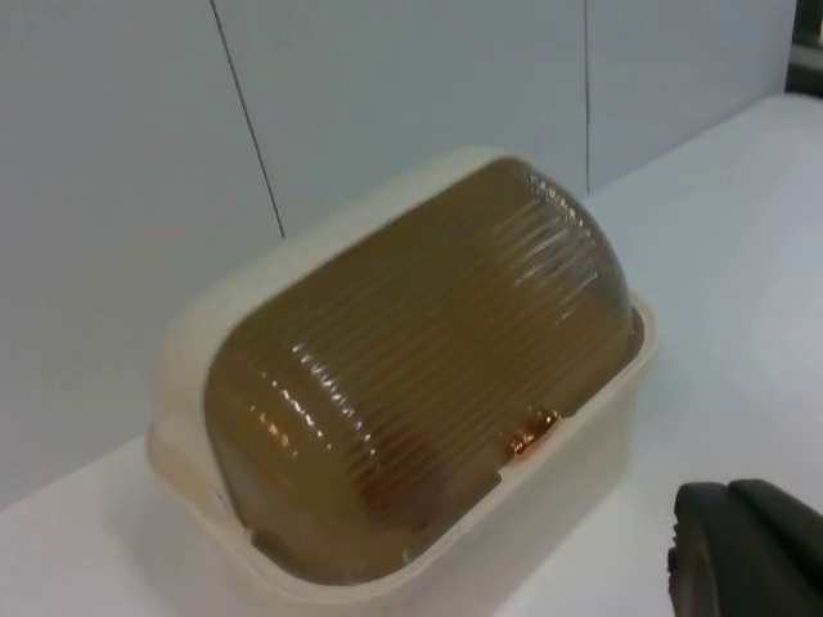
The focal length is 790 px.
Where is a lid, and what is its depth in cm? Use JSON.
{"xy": [373, 397], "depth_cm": 44.4}
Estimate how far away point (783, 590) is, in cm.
8.6
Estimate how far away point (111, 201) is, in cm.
63.9
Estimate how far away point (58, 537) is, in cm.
66.5
